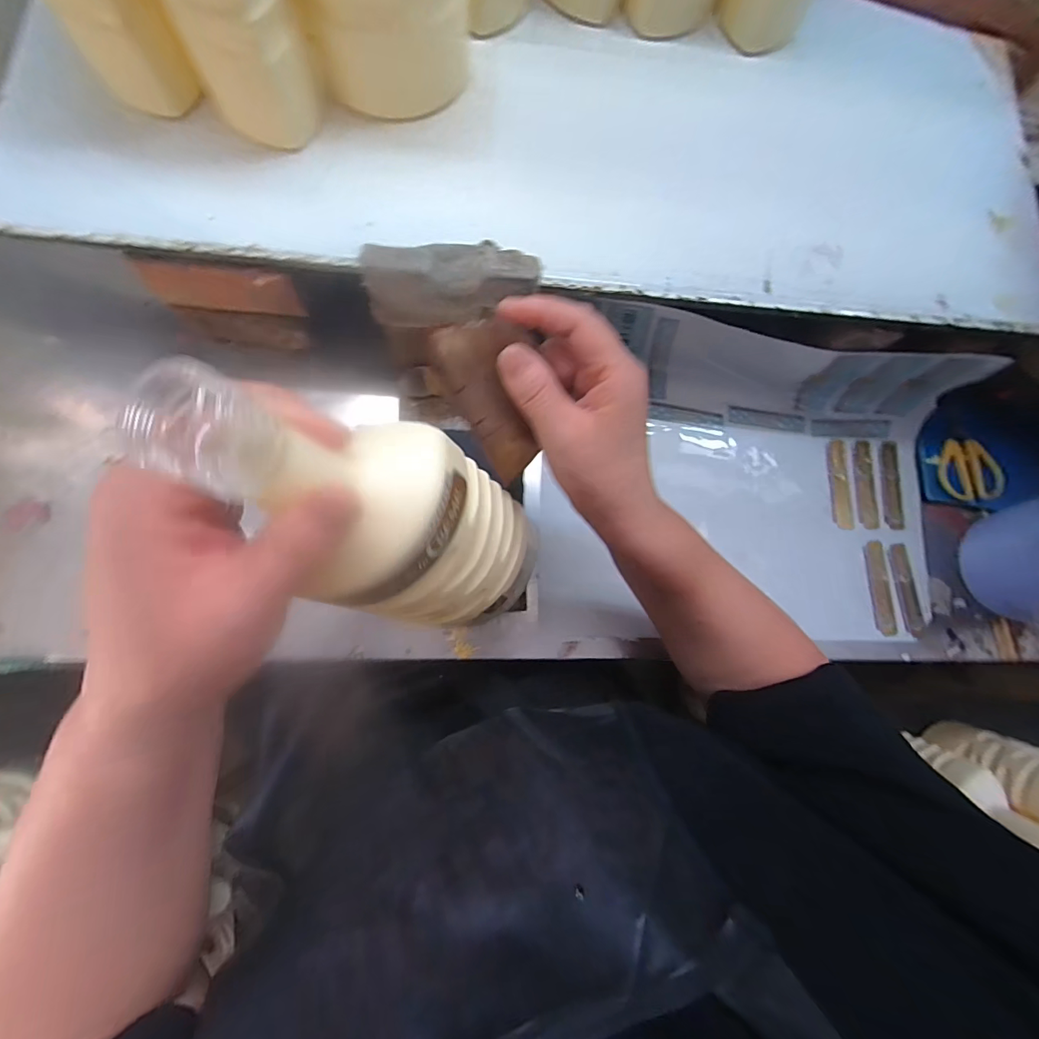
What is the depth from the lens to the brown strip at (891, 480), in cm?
46.7
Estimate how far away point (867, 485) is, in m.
0.464
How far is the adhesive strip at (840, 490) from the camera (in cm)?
46.5
